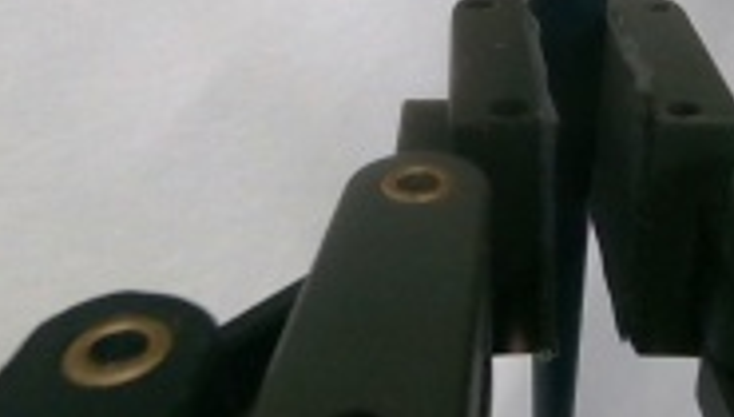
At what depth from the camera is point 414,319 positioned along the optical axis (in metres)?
0.07

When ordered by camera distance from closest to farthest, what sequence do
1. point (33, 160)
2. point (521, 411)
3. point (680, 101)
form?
point (680, 101), point (521, 411), point (33, 160)

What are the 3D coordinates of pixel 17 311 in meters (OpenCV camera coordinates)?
(-0.065, 0.019, 0.178)

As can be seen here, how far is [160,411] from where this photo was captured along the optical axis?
6.1 cm

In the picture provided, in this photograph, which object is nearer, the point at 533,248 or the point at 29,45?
the point at 533,248

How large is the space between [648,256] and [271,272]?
10.7cm

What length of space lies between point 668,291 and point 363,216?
3.5 centimetres

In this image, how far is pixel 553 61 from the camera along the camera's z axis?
0.10 meters

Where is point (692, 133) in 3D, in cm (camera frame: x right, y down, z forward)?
(3.2, -0.7, 8.2)

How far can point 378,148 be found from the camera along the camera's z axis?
19.3 centimetres

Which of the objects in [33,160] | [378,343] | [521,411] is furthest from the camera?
[33,160]

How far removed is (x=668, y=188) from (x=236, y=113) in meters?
0.13

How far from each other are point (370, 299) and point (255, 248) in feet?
0.39

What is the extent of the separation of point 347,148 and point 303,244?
0.02 meters

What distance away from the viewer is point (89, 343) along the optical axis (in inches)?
2.70

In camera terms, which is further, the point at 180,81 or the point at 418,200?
the point at 180,81

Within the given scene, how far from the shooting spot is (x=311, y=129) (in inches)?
7.66

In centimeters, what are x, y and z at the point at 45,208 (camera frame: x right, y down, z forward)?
(-6.3, -0.1, 18.6)

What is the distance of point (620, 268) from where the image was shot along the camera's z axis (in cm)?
9.3

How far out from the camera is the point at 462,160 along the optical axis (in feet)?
0.27

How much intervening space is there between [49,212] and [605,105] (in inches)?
4.92

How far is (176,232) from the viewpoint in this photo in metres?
0.18

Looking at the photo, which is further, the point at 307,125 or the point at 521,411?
the point at 307,125
